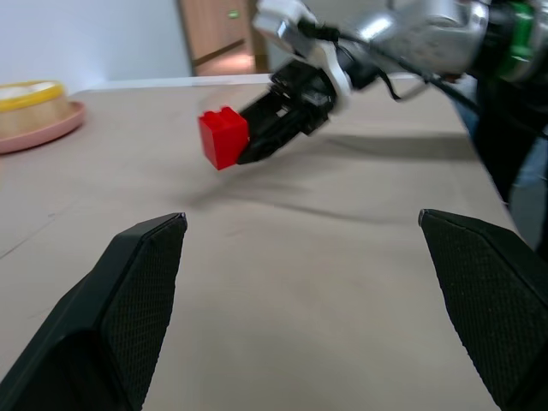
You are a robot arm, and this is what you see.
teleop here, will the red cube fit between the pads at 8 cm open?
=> yes
